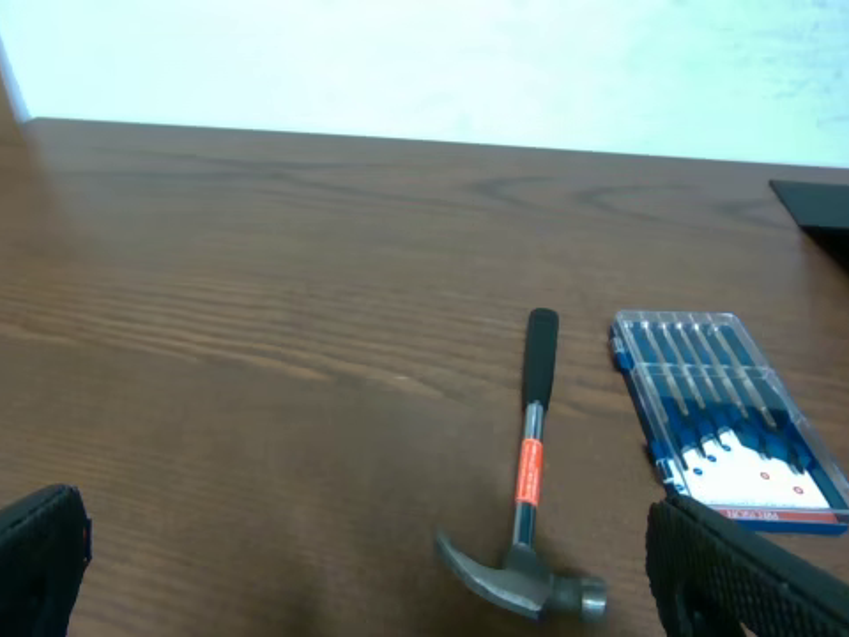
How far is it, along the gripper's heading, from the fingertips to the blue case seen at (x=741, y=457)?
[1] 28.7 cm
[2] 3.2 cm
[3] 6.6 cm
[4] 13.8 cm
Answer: [4] 13.8 cm
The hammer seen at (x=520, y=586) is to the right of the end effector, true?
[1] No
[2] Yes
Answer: [2] Yes
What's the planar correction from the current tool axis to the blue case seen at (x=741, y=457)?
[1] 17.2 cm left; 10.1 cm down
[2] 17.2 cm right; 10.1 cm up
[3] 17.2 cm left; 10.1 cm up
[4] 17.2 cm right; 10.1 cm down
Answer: [4] 17.2 cm right; 10.1 cm down
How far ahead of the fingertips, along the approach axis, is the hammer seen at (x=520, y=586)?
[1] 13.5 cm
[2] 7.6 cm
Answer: [2] 7.6 cm
